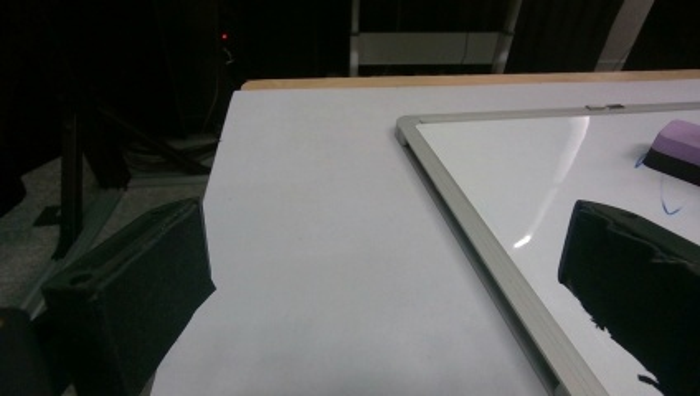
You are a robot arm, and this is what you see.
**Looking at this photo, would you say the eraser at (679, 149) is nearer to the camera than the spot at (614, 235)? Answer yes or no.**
No.

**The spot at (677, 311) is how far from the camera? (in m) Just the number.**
0.063

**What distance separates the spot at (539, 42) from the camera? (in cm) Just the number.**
201.3

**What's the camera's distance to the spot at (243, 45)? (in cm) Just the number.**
173.9

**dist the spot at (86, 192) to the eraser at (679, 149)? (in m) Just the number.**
1.604

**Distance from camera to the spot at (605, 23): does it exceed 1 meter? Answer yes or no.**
Yes.

